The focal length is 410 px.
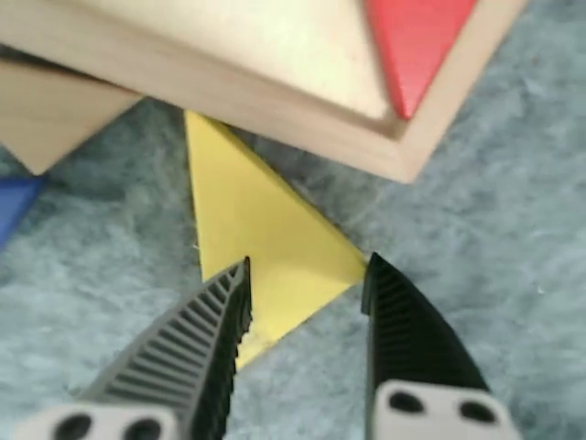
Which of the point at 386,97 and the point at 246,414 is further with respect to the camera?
the point at 246,414

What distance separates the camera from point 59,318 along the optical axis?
0.412 ft

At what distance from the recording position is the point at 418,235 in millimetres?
124

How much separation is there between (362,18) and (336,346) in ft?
0.34

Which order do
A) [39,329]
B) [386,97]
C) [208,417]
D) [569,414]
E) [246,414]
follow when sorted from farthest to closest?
[569,414], [246,414], [39,329], [386,97], [208,417]

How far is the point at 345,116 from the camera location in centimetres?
10.0

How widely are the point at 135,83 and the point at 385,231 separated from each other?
77 mm

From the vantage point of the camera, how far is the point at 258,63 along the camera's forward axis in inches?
3.76

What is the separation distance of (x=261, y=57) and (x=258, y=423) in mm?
133

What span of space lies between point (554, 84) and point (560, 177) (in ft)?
0.09

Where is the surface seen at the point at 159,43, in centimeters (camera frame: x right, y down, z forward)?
(-2.9, -3.9, 9.1)

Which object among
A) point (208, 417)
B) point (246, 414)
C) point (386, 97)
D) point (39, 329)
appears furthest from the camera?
point (246, 414)

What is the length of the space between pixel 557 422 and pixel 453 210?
0.13m

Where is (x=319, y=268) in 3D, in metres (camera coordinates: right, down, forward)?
(0.008, 0.013, 0.119)

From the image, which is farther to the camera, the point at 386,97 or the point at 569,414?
the point at 569,414

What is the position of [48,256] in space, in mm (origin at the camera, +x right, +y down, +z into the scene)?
(-67, 9, 115)

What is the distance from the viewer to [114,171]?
0.344 ft

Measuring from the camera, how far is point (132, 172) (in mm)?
105

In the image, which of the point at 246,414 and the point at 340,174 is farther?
the point at 246,414

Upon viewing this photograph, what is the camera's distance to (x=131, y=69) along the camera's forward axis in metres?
0.09

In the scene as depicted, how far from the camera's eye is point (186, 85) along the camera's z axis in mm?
95

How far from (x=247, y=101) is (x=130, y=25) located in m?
0.03

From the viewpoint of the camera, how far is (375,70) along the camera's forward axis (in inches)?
3.88
